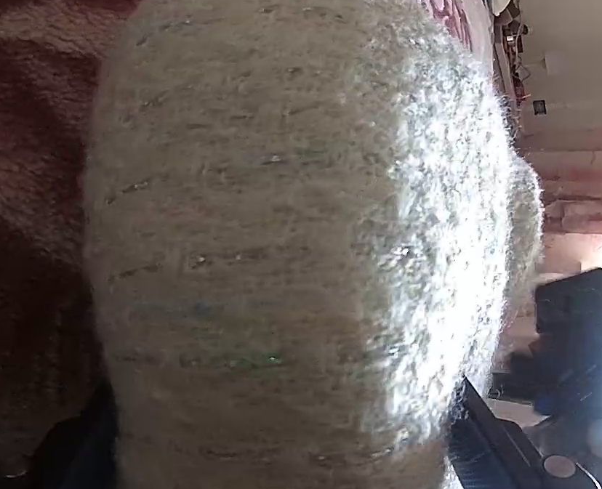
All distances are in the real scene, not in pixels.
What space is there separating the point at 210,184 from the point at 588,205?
1.553 meters

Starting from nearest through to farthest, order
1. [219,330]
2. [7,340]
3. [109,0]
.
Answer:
[219,330] < [7,340] < [109,0]

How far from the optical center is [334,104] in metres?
0.074

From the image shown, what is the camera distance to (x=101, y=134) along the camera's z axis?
0.079 meters

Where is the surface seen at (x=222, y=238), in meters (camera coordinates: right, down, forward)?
(-0.013, -0.001, 0.071)

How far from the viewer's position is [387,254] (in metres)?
0.077

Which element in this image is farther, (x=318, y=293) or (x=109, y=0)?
(x=109, y=0)

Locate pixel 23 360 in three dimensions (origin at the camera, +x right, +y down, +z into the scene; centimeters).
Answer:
(-7.1, 3.0, 9.5)

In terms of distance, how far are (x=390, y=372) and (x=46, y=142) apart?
10.0cm

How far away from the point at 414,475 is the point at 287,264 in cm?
5.4

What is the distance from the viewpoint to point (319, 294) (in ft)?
0.234

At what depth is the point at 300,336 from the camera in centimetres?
7.0

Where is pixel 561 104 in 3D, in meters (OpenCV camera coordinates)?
(1.130, -0.602, 1.608)

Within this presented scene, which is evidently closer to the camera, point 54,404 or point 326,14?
point 326,14

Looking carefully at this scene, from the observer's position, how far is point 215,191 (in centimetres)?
7.2

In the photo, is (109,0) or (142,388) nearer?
(142,388)

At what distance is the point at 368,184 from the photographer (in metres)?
0.075

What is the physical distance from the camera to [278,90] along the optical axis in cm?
7.2

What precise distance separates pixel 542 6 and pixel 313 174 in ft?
5.629

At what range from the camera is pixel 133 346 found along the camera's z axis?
0.075 meters

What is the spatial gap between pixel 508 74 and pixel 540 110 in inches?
13.85

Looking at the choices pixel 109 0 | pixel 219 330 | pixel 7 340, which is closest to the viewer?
pixel 219 330

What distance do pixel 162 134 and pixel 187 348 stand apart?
0.037m
